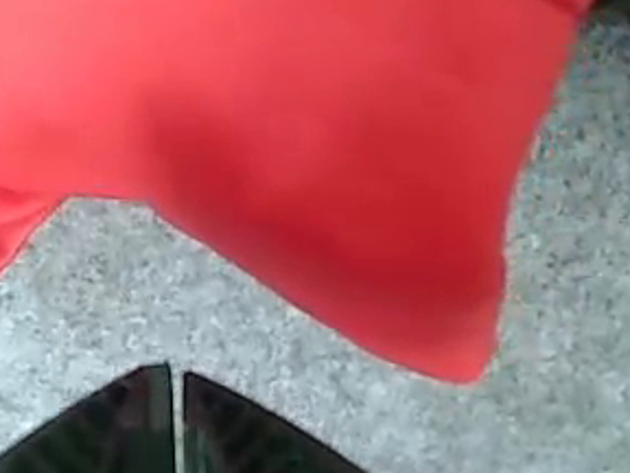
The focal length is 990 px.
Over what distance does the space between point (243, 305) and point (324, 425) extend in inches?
1.25

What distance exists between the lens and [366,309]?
0.409 ft

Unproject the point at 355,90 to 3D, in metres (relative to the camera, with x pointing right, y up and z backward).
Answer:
(0.004, 0.015, -0.103)

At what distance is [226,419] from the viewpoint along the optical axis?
124 millimetres

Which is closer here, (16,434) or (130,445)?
(130,445)

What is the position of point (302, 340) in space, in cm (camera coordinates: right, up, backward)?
(-0.2, -2.1, -20.1)

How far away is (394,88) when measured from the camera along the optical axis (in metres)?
0.102

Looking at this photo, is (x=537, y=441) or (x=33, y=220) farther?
(x=537, y=441)

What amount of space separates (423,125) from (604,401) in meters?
0.122

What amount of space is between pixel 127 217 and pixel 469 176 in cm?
10.3

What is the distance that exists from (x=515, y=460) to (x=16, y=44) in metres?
0.138

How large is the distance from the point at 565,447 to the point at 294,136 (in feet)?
0.413

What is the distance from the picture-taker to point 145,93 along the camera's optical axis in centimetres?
11.4

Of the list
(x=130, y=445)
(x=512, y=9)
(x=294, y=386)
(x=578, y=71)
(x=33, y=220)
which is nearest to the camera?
(x=512, y=9)

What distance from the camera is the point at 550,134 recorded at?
187 mm

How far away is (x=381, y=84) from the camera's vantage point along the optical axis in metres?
0.102

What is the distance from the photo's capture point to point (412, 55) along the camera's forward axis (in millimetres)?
100

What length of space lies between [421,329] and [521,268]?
75 mm

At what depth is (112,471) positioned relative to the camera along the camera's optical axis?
111 mm

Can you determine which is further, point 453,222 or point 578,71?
point 578,71

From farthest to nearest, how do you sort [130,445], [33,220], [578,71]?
[578,71] > [33,220] > [130,445]

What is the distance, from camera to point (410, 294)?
118 millimetres

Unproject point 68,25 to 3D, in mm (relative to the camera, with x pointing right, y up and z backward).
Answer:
(-29, 25, -115)
